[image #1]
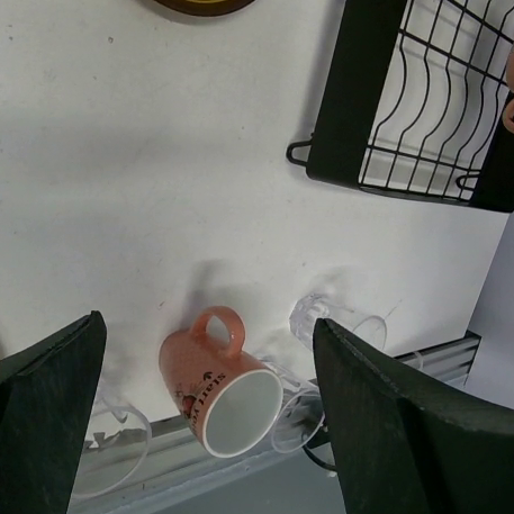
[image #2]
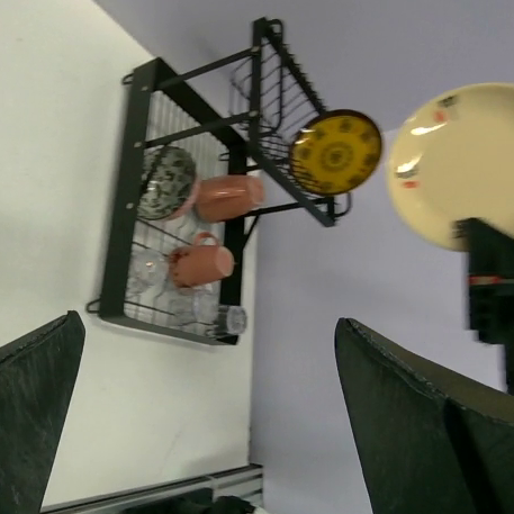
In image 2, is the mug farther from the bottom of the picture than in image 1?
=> yes
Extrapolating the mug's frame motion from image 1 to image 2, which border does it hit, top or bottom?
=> top
